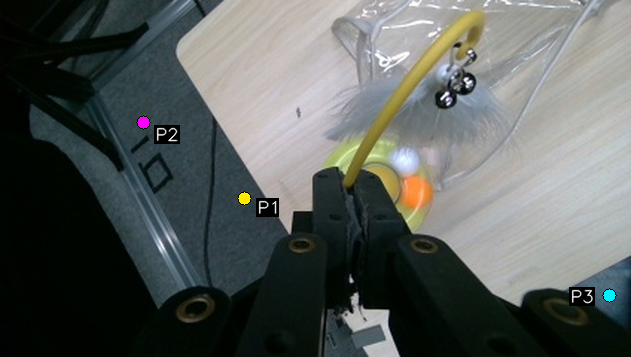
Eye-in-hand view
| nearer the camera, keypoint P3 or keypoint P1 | keypoint P3 |
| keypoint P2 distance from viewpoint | 1.267 metres |
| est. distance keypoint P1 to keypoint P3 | 0.990 metres |
